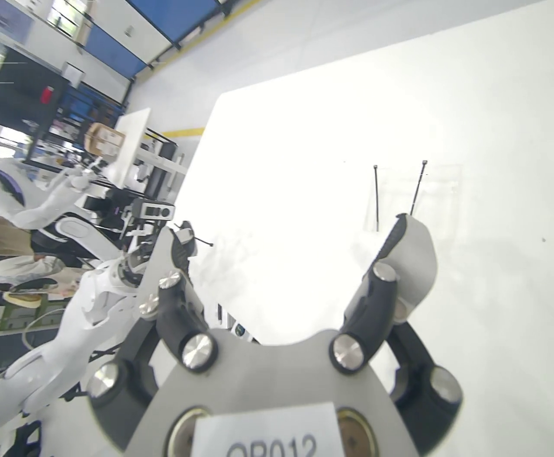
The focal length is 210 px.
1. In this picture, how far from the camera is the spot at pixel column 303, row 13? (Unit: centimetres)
145 centimetres
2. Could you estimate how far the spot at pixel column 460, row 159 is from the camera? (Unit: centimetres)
25 centimetres
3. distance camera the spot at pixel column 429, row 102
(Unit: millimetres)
286 millimetres
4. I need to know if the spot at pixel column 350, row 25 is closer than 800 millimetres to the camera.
no
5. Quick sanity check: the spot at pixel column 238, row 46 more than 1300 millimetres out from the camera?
yes
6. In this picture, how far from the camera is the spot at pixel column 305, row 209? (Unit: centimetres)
37 centimetres
